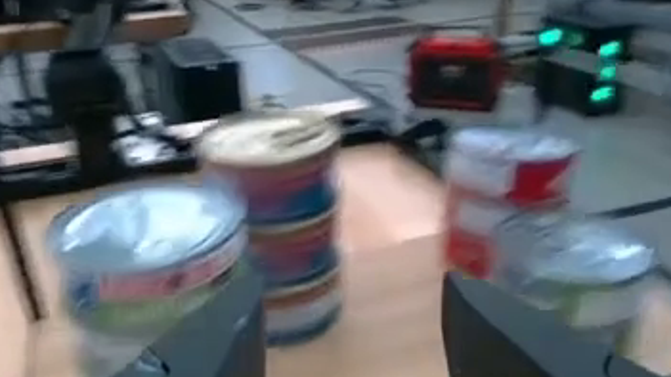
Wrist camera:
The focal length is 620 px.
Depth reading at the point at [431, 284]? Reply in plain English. 0.47 m, roughly.
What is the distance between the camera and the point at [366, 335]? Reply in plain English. 0.41 m.
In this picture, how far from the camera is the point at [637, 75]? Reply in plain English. That's 3.80 m.
